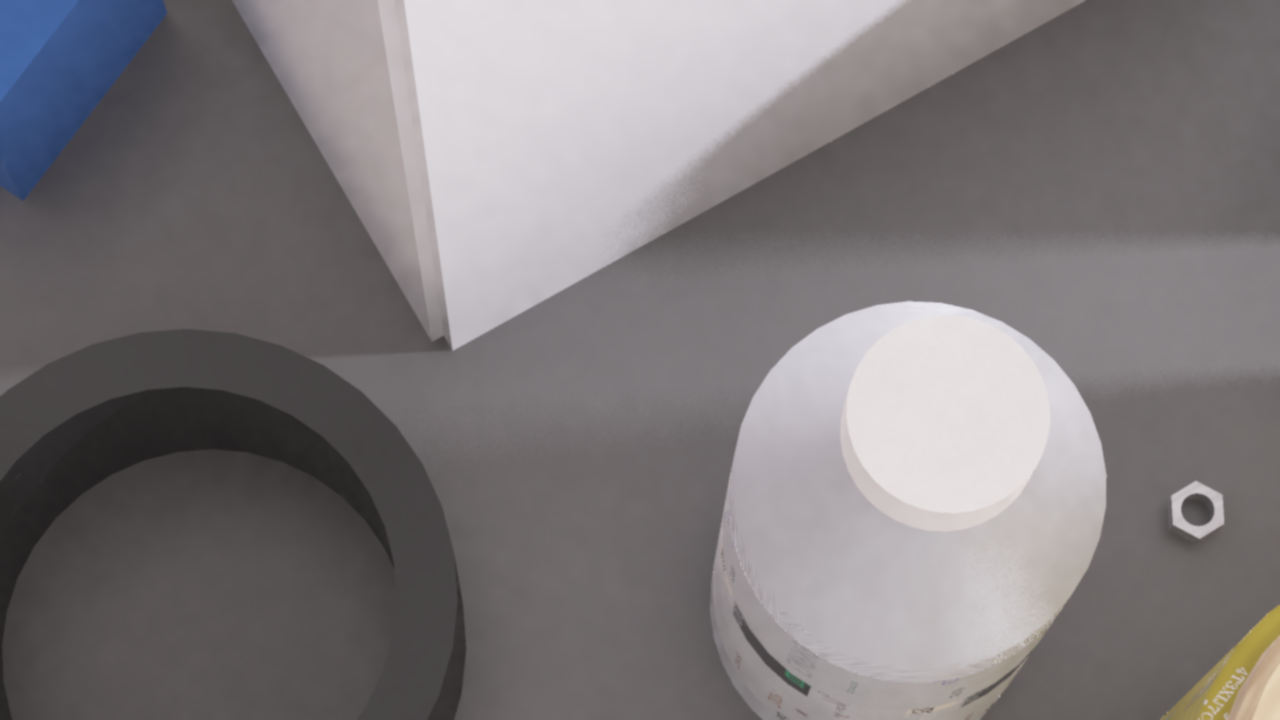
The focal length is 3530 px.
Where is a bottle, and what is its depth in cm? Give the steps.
Pixel: (902, 518)
Opposite edges: (724, 511), (1104, 511)
Size in pixels = 1104 - 724 = 380 px
Actual size: about 6.1 cm
Depth = focal length * actual size / size in pixels = 3530 * 6.1 / 380 = 56.7 cm
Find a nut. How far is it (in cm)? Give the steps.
Pixel: (1205, 497)
Opposite edges: (1169, 528), (1221, 496)
Size in pixels = sqrt((1221 - 1169)^2 + (528 - 496)^2) = 61 px
Actual size: about 1.2 cm
Depth = focal length * actual size / size in pixels = 3530 * 1.2 / 61 = 69.4 cm
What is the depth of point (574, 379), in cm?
67.3
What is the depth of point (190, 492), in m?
0.666
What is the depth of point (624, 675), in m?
0.658
